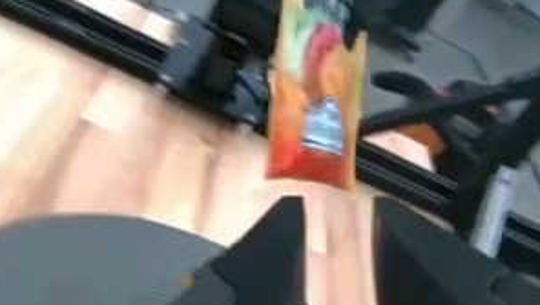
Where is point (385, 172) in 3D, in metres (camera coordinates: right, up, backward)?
(0.152, -0.026, -0.772)

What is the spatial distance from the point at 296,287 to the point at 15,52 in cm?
61.2

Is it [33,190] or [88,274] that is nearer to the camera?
[88,274]

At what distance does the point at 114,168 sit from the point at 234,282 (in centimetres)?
49.9

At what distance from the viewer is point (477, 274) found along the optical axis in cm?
7.3

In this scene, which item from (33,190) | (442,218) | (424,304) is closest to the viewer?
(424,304)

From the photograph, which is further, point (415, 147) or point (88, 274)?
point (415, 147)

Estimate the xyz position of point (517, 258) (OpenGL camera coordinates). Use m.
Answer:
(0.340, -0.145, -0.806)

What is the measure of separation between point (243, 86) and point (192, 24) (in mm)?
141

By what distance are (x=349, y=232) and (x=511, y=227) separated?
302 millimetres

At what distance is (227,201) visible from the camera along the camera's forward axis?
0.595 meters

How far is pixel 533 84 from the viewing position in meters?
0.675

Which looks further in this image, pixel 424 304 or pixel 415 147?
pixel 415 147

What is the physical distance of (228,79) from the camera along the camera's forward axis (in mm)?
688

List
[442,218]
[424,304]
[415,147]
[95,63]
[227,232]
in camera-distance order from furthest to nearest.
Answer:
[415,147] > [442,218] > [95,63] > [227,232] > [424,304]

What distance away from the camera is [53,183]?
1.646ft

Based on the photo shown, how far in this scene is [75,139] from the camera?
556 mm

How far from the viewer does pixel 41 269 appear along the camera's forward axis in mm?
433

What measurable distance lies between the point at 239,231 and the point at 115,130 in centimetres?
16.0

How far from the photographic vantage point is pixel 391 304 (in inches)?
3.62

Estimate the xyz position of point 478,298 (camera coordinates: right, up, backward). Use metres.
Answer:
(0.024, -0.017, -0.067)

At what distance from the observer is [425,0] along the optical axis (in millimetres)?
3813

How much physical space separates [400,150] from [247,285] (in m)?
0.825
